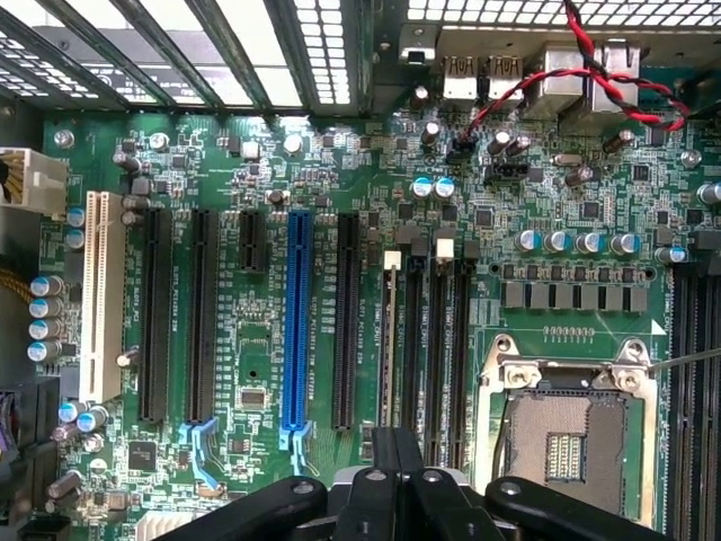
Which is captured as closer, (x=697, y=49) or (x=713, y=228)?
(x=697, y=49)

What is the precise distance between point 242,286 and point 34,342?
0.097 meters

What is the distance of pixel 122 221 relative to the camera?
18.3 centimetres

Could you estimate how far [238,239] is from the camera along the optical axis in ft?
0.631

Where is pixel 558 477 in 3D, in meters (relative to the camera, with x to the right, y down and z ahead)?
(0.085, 0.086, 0.188)

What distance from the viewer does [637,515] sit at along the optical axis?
188 mm

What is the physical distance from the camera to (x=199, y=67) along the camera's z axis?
154mm

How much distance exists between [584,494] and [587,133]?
154 mm

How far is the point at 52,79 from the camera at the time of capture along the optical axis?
6.44 inches

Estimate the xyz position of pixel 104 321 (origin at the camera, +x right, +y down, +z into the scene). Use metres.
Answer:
(-0.103, 0.019, 0.178)

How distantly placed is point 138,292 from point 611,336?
8.11 inches

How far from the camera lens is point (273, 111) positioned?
0.190 meters

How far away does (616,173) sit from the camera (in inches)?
7.47

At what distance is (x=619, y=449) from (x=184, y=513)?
0.189 meters

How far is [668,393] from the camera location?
0.189 m

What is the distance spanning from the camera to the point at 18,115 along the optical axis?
0.185 m

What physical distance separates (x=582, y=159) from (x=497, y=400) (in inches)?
4.33

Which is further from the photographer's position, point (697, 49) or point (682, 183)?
point (682, 183)

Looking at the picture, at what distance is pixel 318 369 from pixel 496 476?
89mm

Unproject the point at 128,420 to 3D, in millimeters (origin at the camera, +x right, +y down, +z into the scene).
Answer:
(-101, 64, 192)
